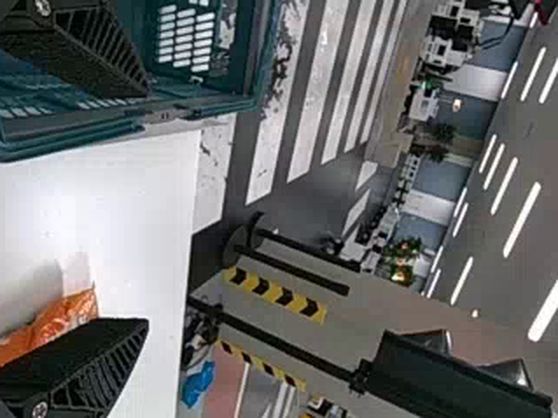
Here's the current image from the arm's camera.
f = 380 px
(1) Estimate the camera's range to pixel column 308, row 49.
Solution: Looks like 278.1 centimetres.
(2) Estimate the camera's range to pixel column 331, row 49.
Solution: Looks like 320.5 centimetres.
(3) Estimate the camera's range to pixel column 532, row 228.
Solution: Looks like 508.5 centimetres.
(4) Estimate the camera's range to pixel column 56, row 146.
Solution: Looks like 22.5 centimetres.
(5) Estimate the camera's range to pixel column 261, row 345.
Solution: Looks like 284.1 centimetres.
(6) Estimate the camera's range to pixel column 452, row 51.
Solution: Looks like 842.5 centimetres.
